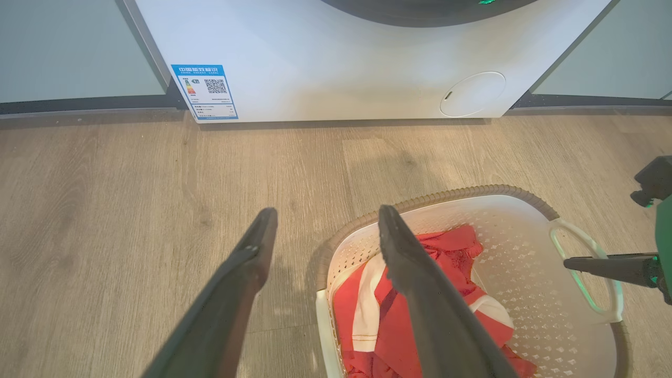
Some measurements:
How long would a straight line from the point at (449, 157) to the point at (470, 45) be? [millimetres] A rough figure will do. Best guess: 210 mm.
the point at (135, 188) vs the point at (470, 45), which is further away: My answer is the point at (135, 188).
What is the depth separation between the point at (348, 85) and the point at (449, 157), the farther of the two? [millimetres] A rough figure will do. 104 mm behind.
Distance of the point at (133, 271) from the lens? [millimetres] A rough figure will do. It's about 353 mm away.
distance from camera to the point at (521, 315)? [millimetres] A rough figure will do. 323 mm or so.
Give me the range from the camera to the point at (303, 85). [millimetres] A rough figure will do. The camera is 387 mm from the point at (303, 85).
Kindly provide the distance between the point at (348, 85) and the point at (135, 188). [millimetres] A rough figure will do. Best guess: 379 mm.
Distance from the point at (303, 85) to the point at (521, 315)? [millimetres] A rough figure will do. The distance is about 435 mm.
